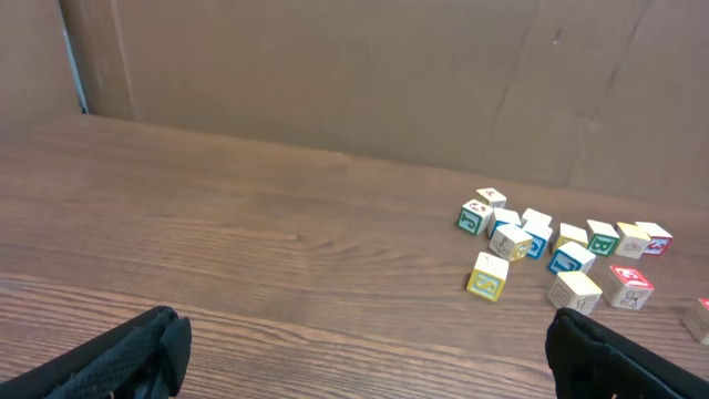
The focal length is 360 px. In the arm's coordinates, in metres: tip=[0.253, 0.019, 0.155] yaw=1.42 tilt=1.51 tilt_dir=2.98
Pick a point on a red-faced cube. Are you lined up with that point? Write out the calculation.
Red-faced cube: pixel (626, 286)
Where the gripper would land if lowered vertically: below the picture
Offset right in the picture ~ 0.287 m
Offset up in the picture ~ 0.195 m
Picture right, in the arm's axes = (cos(yaw), sin(yaw)) = (cos(1.42), sin(1.42)) = (0.150, 0.989)
Picture up, in the arm's axes = (-sin(yaw), cos(yaw)) = (-0.989, 0.150)
Move = offset right * picture right + offset up * picture up = 0.287 * (0.150, 0.989) + 0.195 * (-0.989, 0.150) = (-0.150, 0.313) m
Goal = tip + move = (0.253, 0.019) + (-0.150, 0.313) = (0.103, 0.332) m
Distance to move = sqrt((-0.150)**2 + 0.313**2) = 0.347 m
Lined up (within 0.02 m)? 0.347 >= 0.02, so no
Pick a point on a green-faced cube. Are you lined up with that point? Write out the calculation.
Green-faced cube: pixel (473, 220)
Where the gripper would land if lowered vertically: below the picture
Offset right in the picture ~ 0.165 m
Offset up in the picture ~ 0.302 m
Picture right, in the arm's axes = (cos(yaw), sin(yaw)) = (cos(1.42), sin(1.42)) = (0.150, 0.989)
Picture up, in the arm's axes = (-sin(yaw), cos(yaw)) = (-0.989, 0.150)
Move = offset right * picture right + offset up * picture up = 0.165 * (0.150, 0.989) + 0.302 * (-0.989, 0.150) = (-0.274, 0.208) m
Goal = tip + move = (0.253, 0.019) + (-0.274, 0.208) = (-0.021, 0.227) m
Distance to move = sqrt((-0.274)**2 + 0.208**2) = 0.344 m
Lined up (within 0.02 m)? 0.344 >= 0.02, so no
